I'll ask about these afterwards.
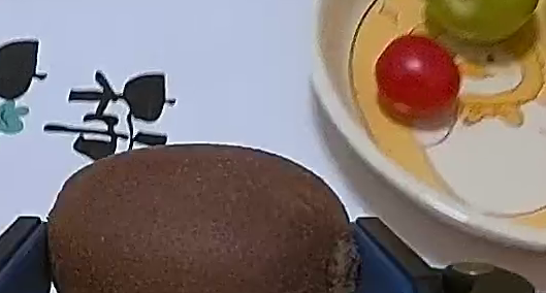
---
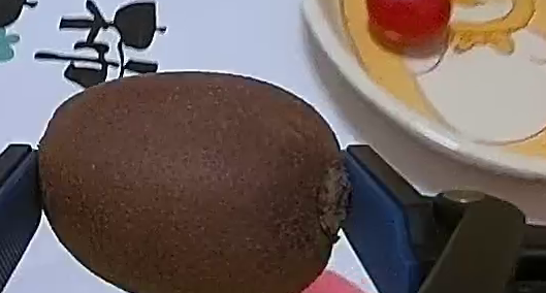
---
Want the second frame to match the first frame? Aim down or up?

Up

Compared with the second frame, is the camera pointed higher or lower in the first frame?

Higher

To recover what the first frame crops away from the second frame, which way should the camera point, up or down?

Down

